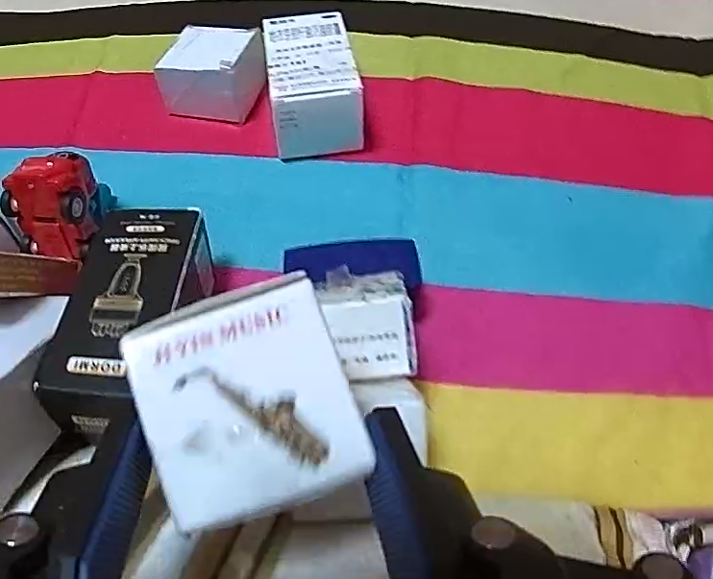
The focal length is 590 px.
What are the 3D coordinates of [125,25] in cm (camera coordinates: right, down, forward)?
(-15.2, -18.0, 35.0)

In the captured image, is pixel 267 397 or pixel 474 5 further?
pixel 474 5

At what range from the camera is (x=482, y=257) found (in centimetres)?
24.5

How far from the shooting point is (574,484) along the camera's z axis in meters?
0.19

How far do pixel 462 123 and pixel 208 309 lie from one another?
21.3 centimetres

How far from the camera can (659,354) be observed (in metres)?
0.22

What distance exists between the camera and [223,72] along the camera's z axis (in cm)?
26.2

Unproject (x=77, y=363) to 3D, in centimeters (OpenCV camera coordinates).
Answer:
(-8.3, 2.3, 16.3)

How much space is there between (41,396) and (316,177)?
159mm

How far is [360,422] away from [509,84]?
25.5cm

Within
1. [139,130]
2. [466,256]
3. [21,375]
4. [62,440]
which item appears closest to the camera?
[21,375]

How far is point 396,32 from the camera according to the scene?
0.33 m

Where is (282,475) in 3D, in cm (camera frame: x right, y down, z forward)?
(-1.3, 3.4, 10.4)

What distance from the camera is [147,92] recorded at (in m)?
0.31

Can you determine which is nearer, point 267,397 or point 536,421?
point 267,397

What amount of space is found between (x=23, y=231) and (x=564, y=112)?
27.4 cm

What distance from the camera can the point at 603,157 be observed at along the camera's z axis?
27.7 cm

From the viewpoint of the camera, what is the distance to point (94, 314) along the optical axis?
0.18m

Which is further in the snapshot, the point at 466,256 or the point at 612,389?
the point at 466,256

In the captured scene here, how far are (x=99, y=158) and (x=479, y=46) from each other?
0.23 meters

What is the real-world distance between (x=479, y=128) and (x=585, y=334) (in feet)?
0.40

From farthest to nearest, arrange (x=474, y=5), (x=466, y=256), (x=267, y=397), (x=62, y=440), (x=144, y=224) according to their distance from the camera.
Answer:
(x=474, y=5)
(x=466, y=256)
(x=144, y=224)
(x=62, y=440)
(x=267, y=397)

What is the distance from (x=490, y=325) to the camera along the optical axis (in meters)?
0.23
